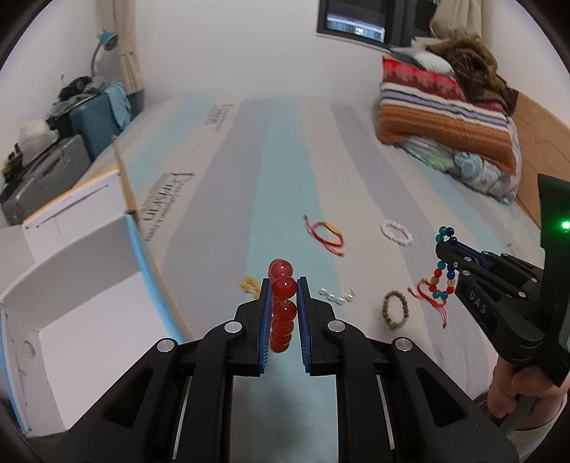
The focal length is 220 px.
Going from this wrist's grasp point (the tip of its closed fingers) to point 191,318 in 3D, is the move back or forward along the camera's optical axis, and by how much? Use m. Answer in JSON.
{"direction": "forward", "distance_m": 0.152}

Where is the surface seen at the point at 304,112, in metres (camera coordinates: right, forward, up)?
(0.097, 0.911, 0.568)

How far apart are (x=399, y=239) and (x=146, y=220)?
1.771ft

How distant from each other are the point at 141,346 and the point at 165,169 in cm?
49.8

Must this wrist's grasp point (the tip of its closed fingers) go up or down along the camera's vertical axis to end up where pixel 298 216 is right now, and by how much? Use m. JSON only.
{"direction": "up", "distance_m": 0.071}

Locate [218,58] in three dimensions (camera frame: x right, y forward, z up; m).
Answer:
(-0.332, 0.827, 0.909)

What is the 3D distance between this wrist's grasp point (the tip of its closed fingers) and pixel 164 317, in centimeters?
12.4

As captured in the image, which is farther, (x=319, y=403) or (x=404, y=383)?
(x=319, y=403)

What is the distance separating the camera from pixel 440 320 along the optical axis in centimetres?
29.6

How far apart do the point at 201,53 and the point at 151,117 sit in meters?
0.428

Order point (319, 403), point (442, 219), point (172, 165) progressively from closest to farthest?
point (319, 403), point (442, 219), point (172, 165)

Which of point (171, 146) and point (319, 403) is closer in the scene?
point (319, 403)

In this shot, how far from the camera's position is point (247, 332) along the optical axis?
0.078 m

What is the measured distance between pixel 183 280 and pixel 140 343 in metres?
0.127

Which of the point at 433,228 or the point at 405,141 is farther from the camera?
the point at 405,141

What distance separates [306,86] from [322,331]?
122.3 centimetres

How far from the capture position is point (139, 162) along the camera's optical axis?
58.1 centimetres

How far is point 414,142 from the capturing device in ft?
2.445

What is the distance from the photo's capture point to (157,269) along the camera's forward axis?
0.328 meters

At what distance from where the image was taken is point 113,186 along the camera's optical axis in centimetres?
39.4

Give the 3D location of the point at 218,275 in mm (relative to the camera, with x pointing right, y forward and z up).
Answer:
(-103, 337, -65)

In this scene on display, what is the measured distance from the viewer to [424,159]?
0.761m

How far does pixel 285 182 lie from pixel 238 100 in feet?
2.380

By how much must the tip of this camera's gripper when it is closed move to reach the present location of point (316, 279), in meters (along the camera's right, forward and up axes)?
(0.054, 0.214, -0.038)

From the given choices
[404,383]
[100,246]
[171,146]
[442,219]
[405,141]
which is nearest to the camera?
[404,383]

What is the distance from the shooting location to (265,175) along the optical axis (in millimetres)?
557

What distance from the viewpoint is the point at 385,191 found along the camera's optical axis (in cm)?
56.0
